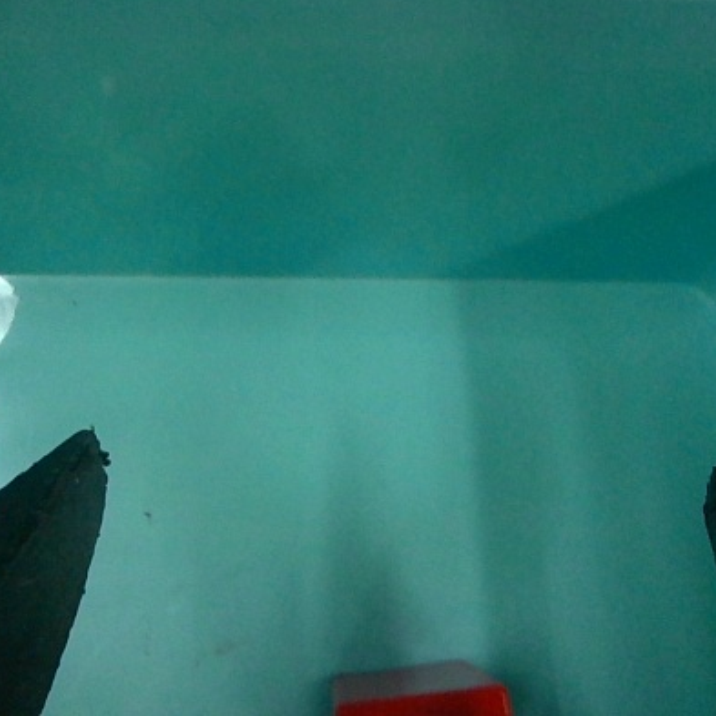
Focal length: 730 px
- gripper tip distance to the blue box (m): 0.064
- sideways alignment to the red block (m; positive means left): -0.006
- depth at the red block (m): 0.133
